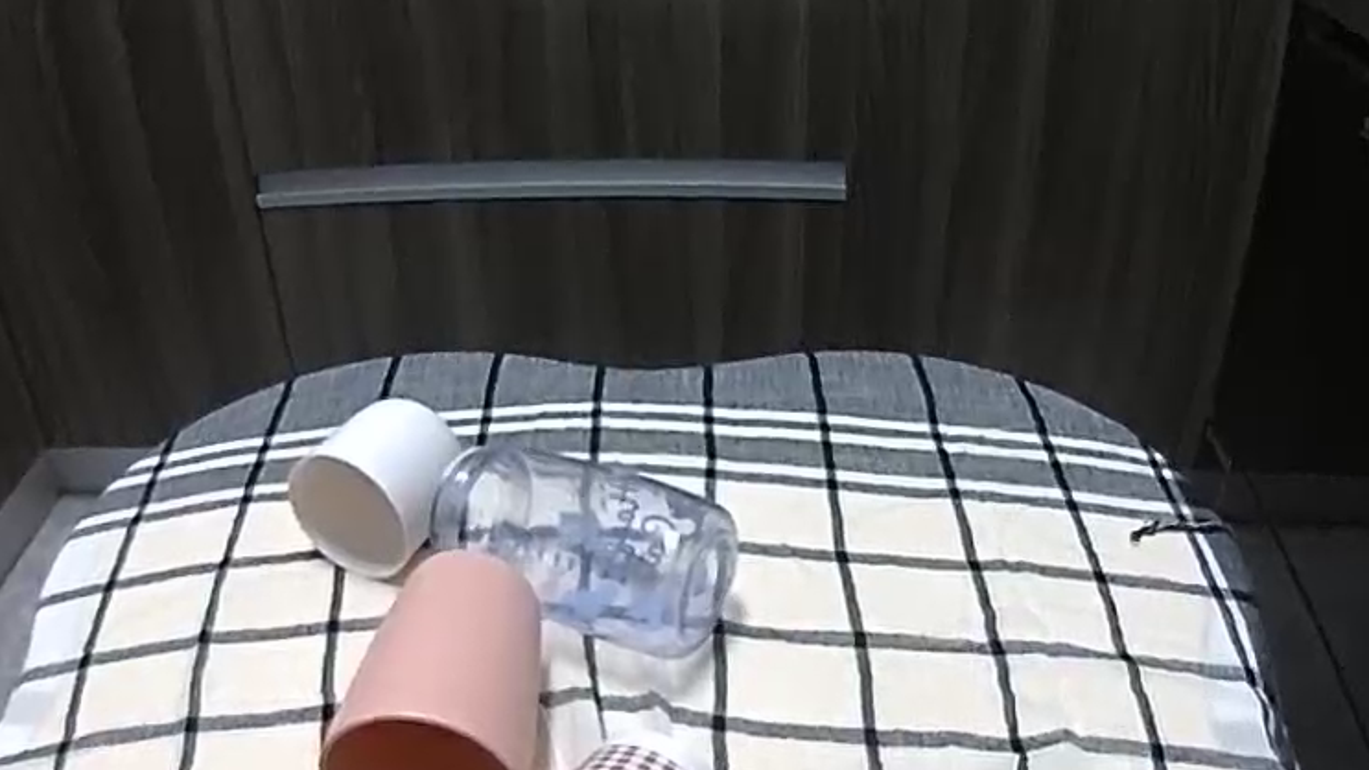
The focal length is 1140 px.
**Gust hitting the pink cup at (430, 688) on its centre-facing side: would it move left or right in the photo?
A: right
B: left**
B

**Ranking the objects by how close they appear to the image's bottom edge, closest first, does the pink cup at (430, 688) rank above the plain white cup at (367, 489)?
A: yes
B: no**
A

